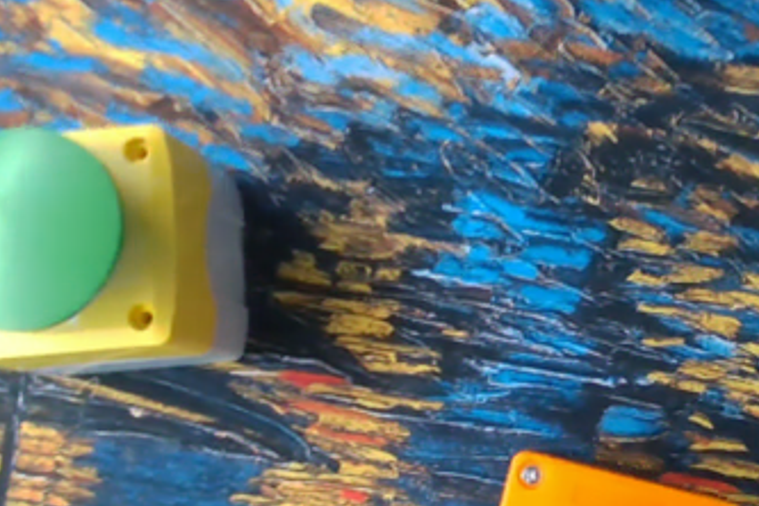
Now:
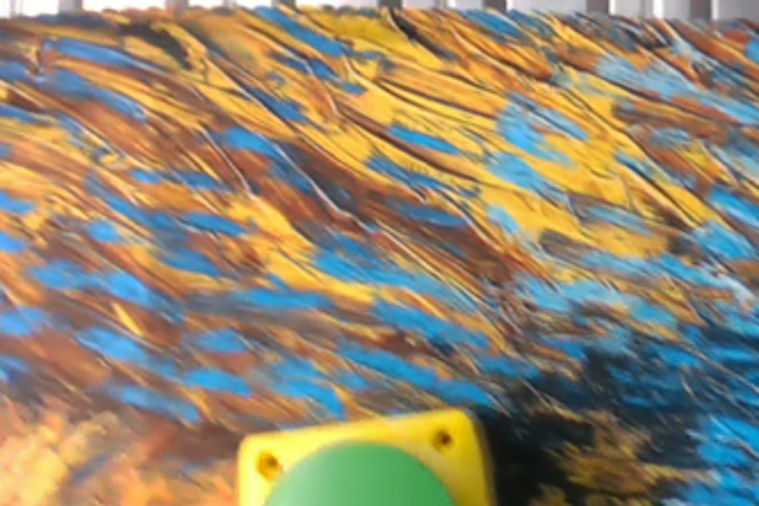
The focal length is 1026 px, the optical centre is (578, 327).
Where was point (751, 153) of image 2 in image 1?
out of view
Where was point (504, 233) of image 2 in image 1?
[277, 7]
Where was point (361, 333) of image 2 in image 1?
[130, 98]
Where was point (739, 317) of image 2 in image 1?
[504, 97]
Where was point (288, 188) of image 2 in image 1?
out of view
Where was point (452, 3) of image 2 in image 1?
out of view
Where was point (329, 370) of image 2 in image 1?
hidden
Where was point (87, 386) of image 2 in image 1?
out of view
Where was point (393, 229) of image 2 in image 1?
out of view
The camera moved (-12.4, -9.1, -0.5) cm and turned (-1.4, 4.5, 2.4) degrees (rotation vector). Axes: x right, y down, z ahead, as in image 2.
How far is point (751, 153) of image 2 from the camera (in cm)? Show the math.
In image 1: out of view, so can't triangulate
Depth by eye ≈ 39.4 cm
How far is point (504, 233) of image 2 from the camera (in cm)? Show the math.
In image 1: (277, 7)
Lens distortion: small
With the camera's turn undone = (277, 7) rotated by (1.4, -4.5, -2.4) degrees = (170, -15)
Shift in x = 170 − 504 = -334 px
Pixels from centre = 170 − 578 = -408 px
Depth = (focal length × move right − pixels from centre × move ahead) ÷ shift = (1026 × (-12.4) − (-408) × (-0.5)) ÷ (-334) = (-12722.4 − 204) ÷ (-334) = -12926.4 ÷ (-334) = 38.7 cm
